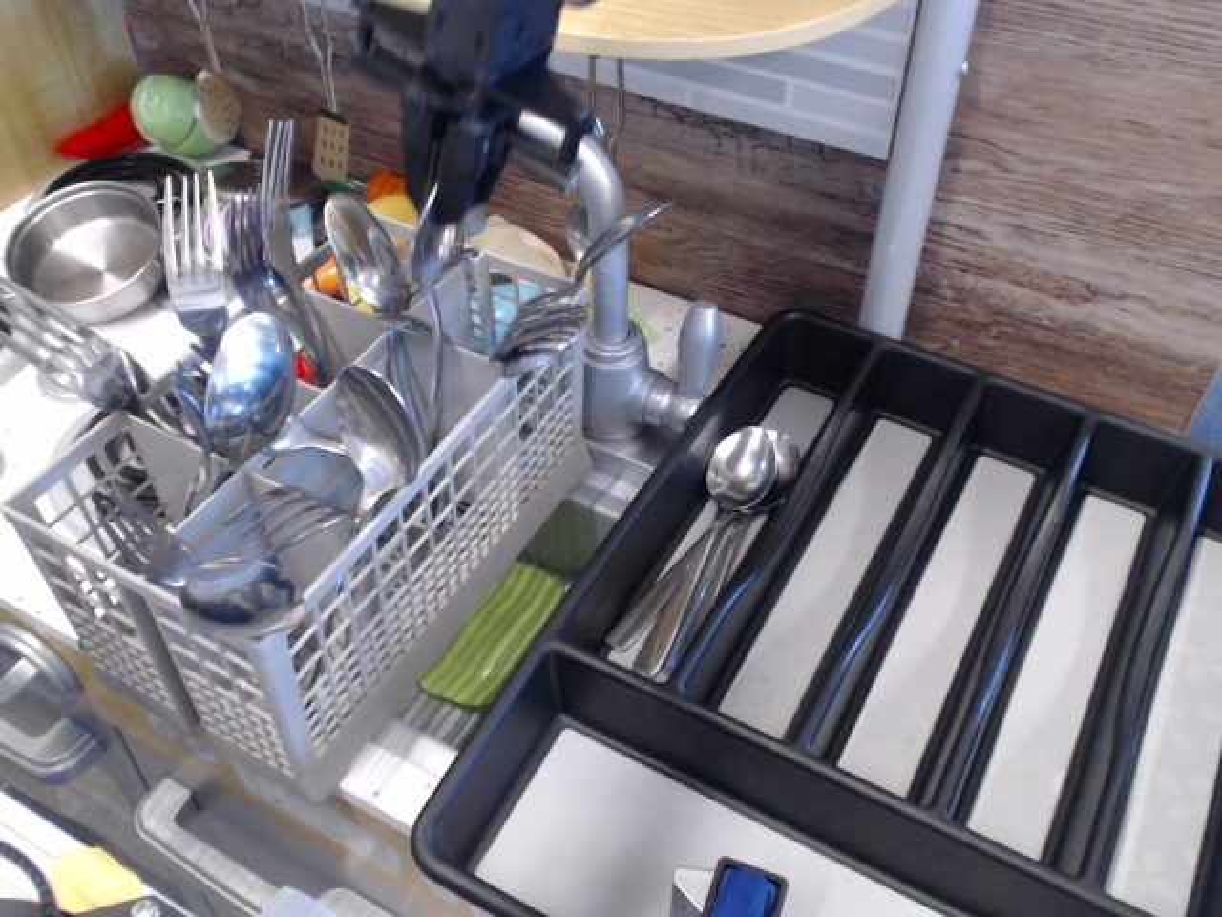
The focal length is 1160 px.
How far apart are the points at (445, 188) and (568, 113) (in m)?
0.060
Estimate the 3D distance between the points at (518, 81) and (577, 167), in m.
0.036
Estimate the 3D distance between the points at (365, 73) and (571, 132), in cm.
9.2
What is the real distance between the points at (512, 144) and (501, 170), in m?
0.029
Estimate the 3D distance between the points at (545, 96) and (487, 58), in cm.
2.5
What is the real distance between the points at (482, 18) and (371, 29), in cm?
6.0
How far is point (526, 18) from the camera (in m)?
0.404
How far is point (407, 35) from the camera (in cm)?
41.6
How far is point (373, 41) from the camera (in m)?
0.435
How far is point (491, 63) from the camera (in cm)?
40.2
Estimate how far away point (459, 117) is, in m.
0.430
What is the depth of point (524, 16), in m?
0.402
